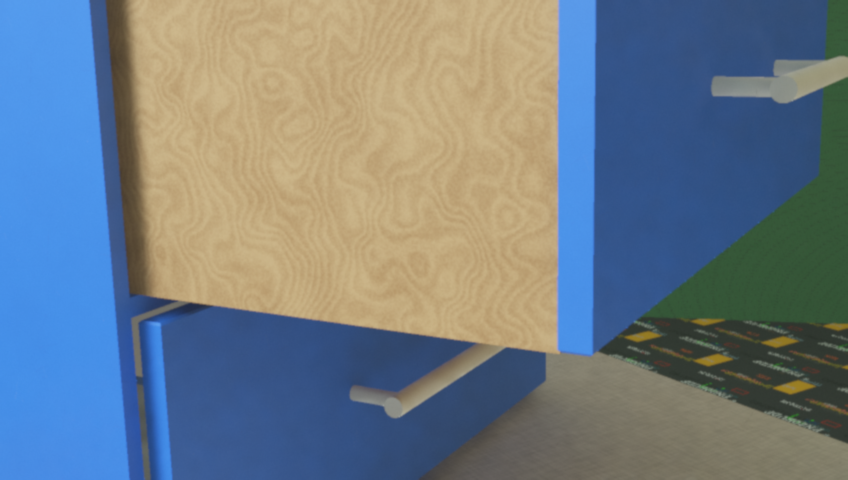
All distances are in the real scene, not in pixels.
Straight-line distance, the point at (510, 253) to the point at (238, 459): 20 centimeters.
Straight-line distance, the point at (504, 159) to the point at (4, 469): 28 centimeters.
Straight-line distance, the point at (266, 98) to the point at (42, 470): 20 centimeters.
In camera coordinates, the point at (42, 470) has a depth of 48 centimeters.
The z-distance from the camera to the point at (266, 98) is 40 centimeters.
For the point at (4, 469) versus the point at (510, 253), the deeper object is the point at (4, 469).
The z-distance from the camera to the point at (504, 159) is 36 centimeters.
